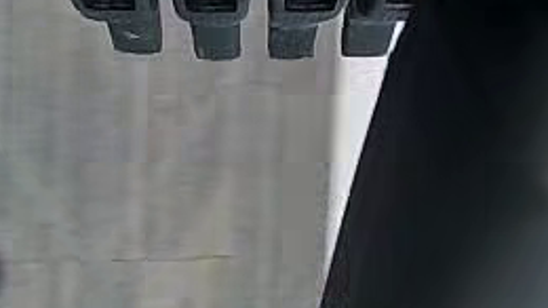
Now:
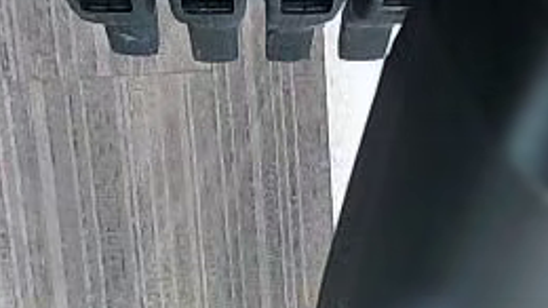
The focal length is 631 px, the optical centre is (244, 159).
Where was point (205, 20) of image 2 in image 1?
on the gripper
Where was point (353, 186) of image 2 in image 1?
on the gripper
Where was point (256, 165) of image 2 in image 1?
out of view
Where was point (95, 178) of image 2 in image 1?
out of view
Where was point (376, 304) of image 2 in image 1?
on the gripper
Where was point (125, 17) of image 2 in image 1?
on the gripper
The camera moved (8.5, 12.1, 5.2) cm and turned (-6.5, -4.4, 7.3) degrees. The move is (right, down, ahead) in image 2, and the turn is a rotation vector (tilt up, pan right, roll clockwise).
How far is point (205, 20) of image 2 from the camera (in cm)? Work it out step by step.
Same point in image 1: it moves with the camera, so can't triangulate
Depth by eye ≈ 10.7 cm
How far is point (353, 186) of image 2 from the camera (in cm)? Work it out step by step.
Same point in image 1: it moves with the camera, so can't triangulate
Depth by eye ≈ 6.1 cm
